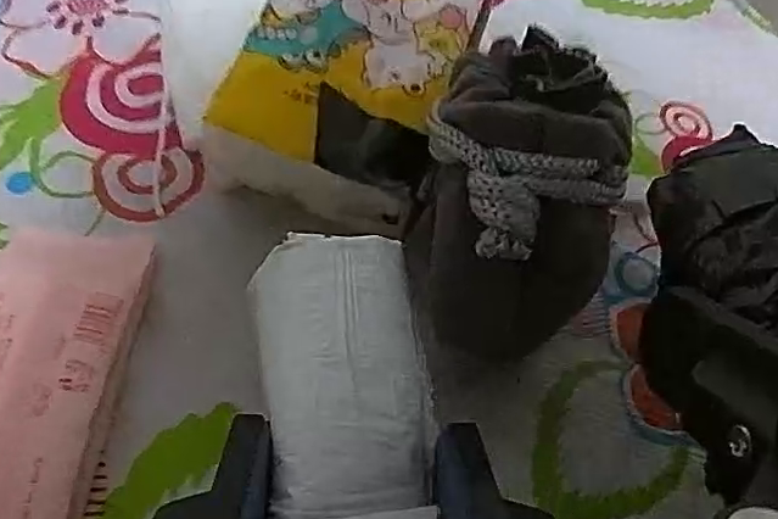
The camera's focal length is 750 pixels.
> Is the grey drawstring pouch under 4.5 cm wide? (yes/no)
yes
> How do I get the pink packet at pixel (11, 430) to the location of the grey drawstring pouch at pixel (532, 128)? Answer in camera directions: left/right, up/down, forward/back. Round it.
right 10 cm, up 6 cm and back 1 cm
